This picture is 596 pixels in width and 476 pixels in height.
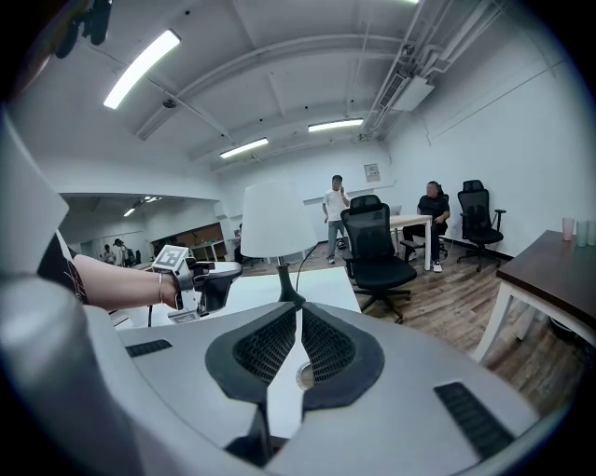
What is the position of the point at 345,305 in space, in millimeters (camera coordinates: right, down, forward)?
(138, 197, 381)

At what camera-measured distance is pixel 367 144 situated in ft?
11.962

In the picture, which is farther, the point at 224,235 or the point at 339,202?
the point at 224,235

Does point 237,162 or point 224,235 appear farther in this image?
point 224,235

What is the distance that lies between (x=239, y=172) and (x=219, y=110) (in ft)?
7.682

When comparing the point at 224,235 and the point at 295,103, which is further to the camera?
the point at 224,235

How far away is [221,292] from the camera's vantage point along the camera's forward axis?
0.285 m

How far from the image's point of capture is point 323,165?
12.965 feet

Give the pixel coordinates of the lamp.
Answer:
[276, 221]

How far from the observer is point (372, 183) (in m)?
3.851

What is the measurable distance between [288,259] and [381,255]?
2.502m

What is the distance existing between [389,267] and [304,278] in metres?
0.924

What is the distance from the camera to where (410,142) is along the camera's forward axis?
240.2 centimetres

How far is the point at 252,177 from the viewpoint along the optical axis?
14.135ft

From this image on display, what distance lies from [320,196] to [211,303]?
4.228 metres

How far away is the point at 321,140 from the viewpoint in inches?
138.16

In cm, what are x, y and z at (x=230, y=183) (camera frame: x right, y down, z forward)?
(-233.8, -186.4, 444.4)

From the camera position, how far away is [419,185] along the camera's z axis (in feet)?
8.582
